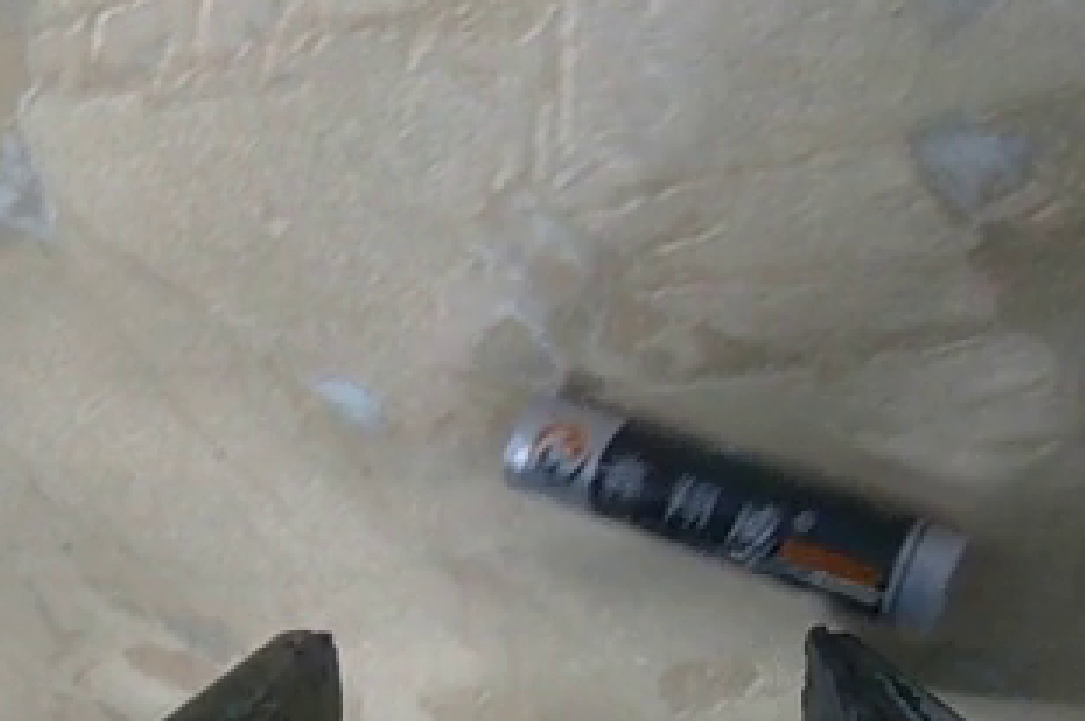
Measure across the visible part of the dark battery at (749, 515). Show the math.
Actual span: about 4.4 cm
Edge pixels: (513, 433), (946, 584)
Span in pixels = sqrt((946 - 513)^2 + (584 - 433)^2) = 459 px
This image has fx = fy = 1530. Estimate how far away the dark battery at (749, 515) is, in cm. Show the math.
Depth = focal length * actual span / span in pixels = 1530 * 4.4 / 459 = 14.7 cm
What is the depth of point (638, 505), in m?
0.146
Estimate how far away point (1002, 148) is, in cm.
11.3
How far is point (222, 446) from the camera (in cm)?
18.1
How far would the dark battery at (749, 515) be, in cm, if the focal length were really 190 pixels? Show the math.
Depth = focal length * actual span / span in pixels = 190 * 4.4 / 459 = 1.8 cm
